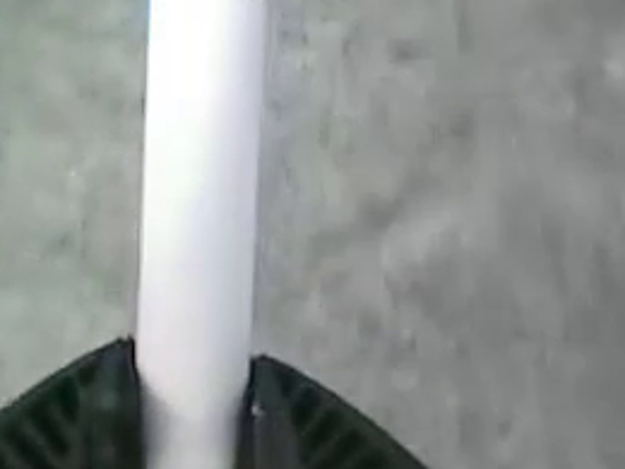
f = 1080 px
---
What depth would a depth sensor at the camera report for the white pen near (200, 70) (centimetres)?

11.8

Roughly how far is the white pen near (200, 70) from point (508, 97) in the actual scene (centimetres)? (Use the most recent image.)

10.3

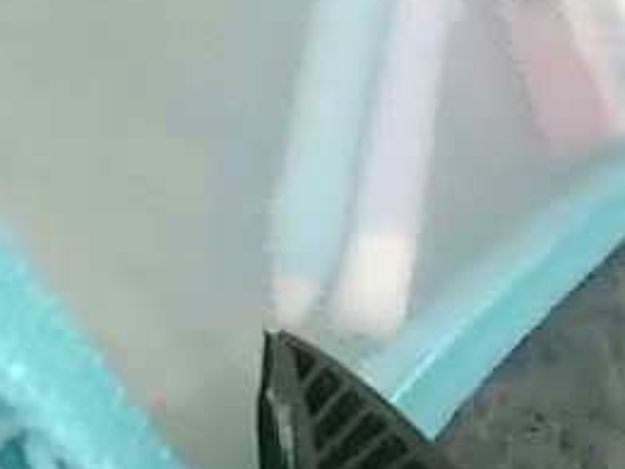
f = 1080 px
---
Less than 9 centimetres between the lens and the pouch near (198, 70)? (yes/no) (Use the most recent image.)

no

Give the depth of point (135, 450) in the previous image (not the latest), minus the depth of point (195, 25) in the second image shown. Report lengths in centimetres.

-7.5

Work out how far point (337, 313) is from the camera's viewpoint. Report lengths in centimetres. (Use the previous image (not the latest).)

22.3

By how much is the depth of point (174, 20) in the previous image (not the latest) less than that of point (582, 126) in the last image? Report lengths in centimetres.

10.6

